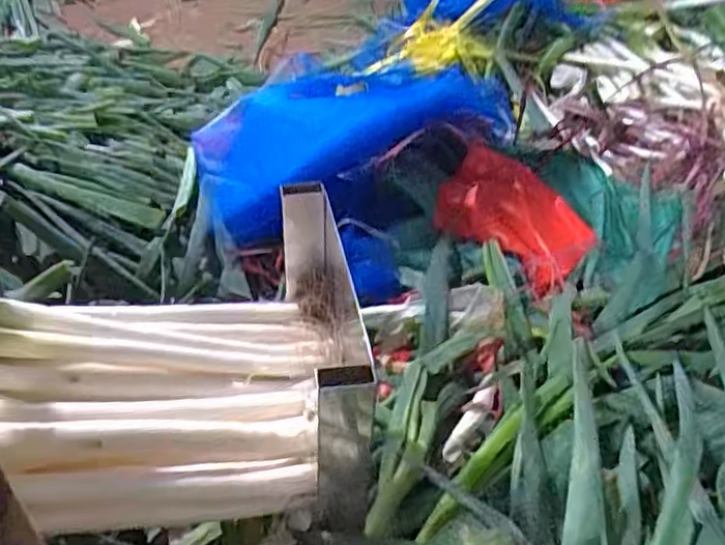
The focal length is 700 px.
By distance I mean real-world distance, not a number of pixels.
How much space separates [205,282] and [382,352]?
0.992 ft

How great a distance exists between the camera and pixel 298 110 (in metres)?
1.094

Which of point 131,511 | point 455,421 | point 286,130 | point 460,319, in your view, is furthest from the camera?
point 286,130

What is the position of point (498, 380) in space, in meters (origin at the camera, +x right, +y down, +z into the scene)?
(0.149, 0.119, 0.762)

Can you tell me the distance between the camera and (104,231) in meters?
1.009

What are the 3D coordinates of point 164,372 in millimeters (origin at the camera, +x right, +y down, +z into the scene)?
(-177, 89, 616)

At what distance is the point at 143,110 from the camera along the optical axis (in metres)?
1.312

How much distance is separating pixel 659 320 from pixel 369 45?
968 millimetres

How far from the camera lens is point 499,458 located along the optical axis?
653 mm

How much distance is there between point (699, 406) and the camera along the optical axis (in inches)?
28.84

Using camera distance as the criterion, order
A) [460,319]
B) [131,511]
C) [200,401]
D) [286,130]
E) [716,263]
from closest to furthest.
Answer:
[131,511], [200,401], [460,319], [716,263], [286,130]

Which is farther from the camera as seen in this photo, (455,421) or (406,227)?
(406,227)

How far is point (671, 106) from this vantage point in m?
1.109

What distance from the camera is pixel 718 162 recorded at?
37.57 inches

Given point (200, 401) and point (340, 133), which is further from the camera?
point (340, 133)

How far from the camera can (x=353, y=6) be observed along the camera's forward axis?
210.2cm

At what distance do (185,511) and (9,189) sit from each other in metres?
0.663

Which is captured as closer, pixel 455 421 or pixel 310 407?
pixel 310 407

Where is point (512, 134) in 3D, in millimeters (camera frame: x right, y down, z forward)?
(238, -219, 1113)

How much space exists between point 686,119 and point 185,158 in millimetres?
798

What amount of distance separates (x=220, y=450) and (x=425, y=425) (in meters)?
0.283

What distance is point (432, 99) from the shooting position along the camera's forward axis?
1.064 metres

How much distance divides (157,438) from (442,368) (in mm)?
386
